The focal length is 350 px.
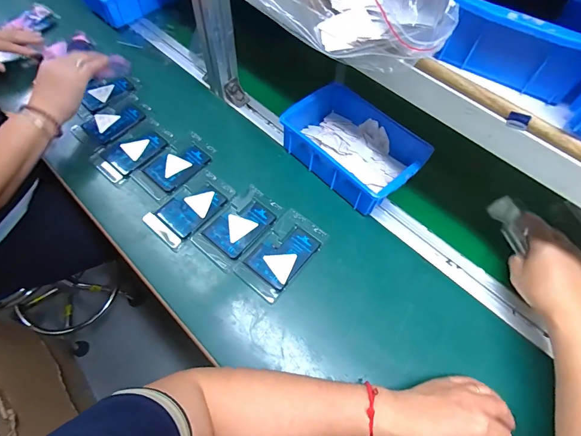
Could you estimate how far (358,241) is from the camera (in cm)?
51.3

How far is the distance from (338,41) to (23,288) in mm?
793

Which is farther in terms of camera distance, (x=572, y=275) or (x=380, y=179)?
(x=380, y=179)

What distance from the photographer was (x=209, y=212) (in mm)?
521

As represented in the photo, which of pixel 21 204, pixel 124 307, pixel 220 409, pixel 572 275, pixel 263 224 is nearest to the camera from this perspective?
pixel 220 409

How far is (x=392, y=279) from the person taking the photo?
48.3cm

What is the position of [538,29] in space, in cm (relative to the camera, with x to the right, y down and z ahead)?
(19.6, -14.9, 28.7)

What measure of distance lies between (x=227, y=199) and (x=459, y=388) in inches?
14.77

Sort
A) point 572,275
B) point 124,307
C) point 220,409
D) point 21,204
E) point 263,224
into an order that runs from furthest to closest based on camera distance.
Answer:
point 124,307, point 21,204, point 263,224, point 572,275, point 220,409

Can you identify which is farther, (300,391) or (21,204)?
(21,204)

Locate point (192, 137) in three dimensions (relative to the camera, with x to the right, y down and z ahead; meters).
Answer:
(-0.159, -0.130, 0.564)

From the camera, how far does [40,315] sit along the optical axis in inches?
43.51

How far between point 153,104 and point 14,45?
10.68 inches

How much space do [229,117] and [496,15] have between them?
16.95 inches

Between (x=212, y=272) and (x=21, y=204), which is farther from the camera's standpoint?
(x=21, y=204)

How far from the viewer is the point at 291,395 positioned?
0.369m

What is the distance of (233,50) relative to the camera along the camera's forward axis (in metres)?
0.566

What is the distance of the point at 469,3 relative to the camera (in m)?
0.301

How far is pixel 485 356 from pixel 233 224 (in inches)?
14.38

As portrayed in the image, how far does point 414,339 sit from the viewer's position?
0.445 m

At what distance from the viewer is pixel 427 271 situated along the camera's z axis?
1.632ft

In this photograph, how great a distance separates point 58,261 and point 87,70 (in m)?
0.416

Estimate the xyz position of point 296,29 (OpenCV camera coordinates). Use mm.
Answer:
(5, -185, 347)
